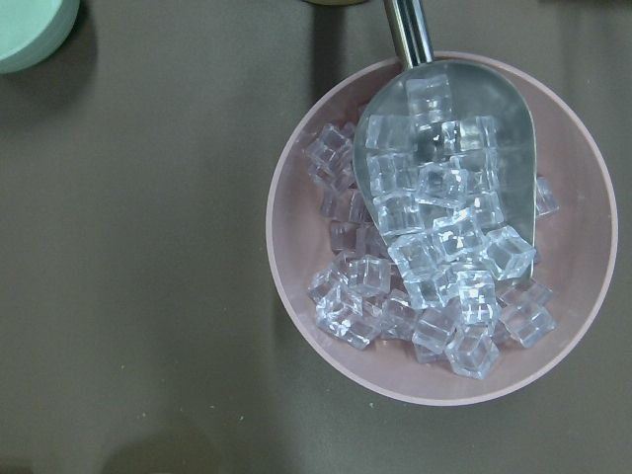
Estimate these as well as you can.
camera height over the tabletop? 35.1 centimeters
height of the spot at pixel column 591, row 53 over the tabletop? 0.0 centimeters
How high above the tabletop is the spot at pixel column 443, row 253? 8.8 centimeters
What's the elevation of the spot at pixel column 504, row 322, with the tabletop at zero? 7.3 centimeters
